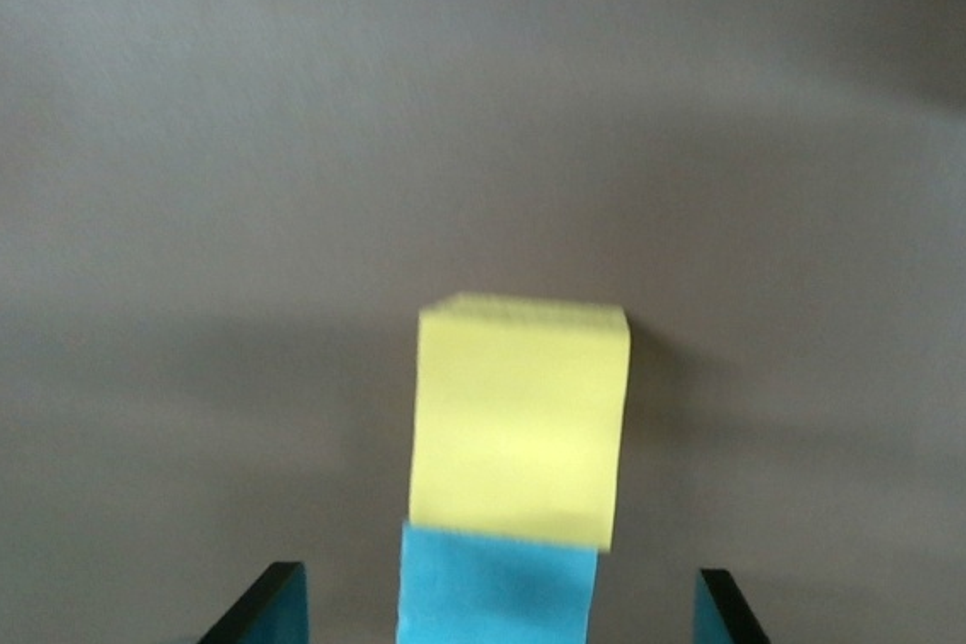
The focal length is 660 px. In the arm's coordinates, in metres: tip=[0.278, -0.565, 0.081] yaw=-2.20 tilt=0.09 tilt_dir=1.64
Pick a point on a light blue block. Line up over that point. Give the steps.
Light blue block: at (491, 626)
Going straight down, the gripper lands at: (511, 564)
Offset right in the image ≈ -0.006 m
Offset up in the image ≈ -0.017 m
Image right, in the arm's axes = (cos(yaw), sin(yaw)) = (cos(-2.20), sin(-2.20)) = (-0.589, -0.808)
Image up, in the arm's axes = (-sin(yaw), cos(yaw)) = (0.808, -0.589)
Move = offset right × image right + offset up × image up = -0.006 × (-0.589, -0.808) + (-0.017) × (0.808, -0.589) = (-0.010, 0.015) m
Goal = tip + move = (0.278, -0.565) + (-0.010, 0.015) = (0.268, -0.550) m
Length of the move = √((-0.010)² + 0.015²) = 0.018 m
Already lined up (within 0.02 m)? 0.018 < 0.02, so yes
